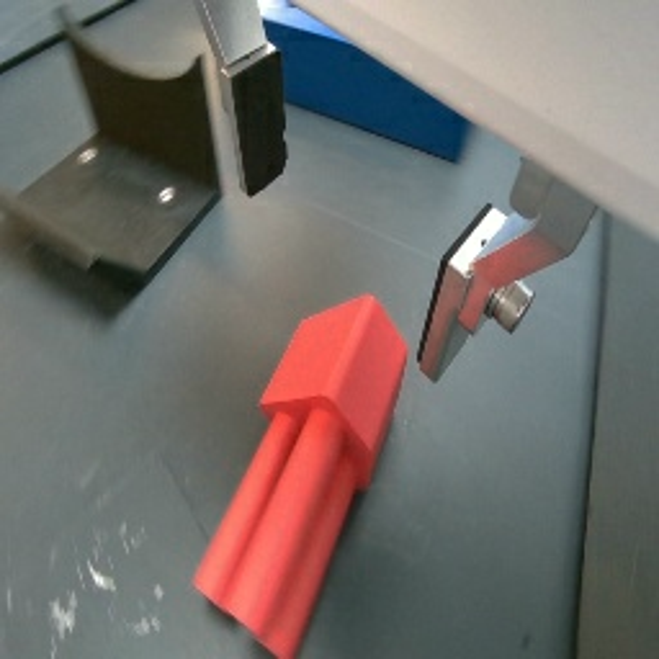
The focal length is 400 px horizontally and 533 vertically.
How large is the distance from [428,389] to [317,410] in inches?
3.27

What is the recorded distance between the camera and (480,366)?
0.220m

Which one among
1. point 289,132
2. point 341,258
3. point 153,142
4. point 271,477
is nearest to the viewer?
point 271,477

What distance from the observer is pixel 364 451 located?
0.510ft

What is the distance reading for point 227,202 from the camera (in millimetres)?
288

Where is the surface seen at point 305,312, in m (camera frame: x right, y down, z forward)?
(-0.010, -0.007, 0.237)

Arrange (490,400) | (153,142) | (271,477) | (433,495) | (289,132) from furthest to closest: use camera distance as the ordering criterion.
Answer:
(289,132) → (153,142) → (490,400) → (433,495) → (271,477)

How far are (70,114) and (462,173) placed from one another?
0.331 m

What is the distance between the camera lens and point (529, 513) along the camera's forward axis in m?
0.180

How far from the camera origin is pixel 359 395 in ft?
0.503

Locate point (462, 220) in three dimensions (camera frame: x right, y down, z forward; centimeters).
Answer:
(9.9, -5.8, 28.3)

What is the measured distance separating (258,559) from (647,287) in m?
0.231

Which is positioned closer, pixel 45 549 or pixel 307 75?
pixel 45 549

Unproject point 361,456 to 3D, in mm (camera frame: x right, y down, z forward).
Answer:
(16, 38, 160)

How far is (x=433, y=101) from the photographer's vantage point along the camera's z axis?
11.80 inches

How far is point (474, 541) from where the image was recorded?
174mm

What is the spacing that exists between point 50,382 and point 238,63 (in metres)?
0.162

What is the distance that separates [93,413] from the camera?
202mm

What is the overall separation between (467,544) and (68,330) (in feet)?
0.742

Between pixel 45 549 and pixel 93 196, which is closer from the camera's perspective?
pixel 45 549

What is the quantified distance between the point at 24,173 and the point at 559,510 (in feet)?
1.261

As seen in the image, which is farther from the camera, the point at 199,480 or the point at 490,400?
the point at 490,400

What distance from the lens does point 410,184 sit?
0.303 metres
